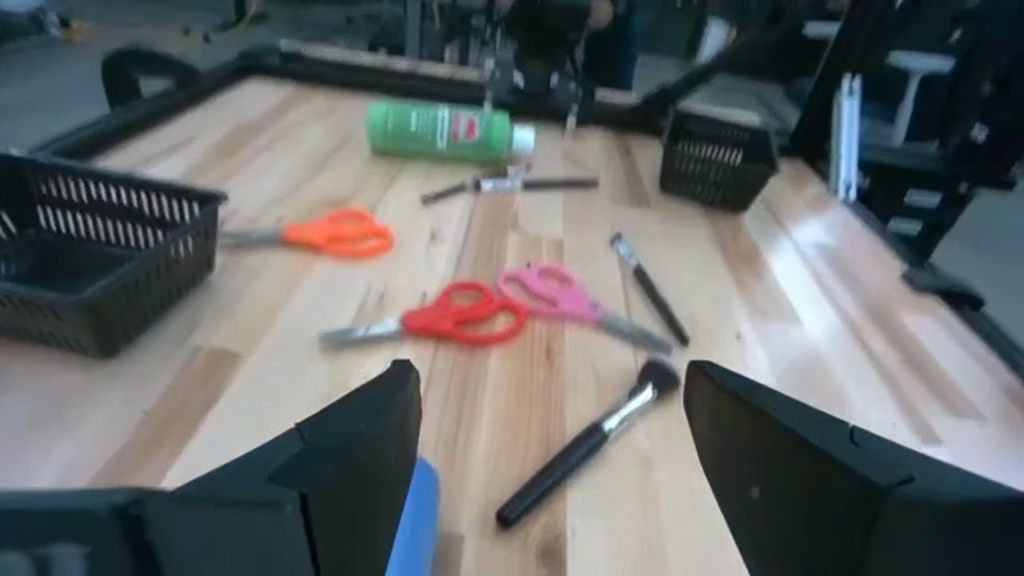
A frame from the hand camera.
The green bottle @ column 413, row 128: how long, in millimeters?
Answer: 165 mm
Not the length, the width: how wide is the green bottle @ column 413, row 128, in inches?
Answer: 2.0 in
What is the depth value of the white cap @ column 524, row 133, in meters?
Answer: 0.519 m
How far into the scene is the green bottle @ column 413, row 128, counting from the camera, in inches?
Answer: 19.3 in
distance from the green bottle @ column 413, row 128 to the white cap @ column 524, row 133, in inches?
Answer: 4.3 in
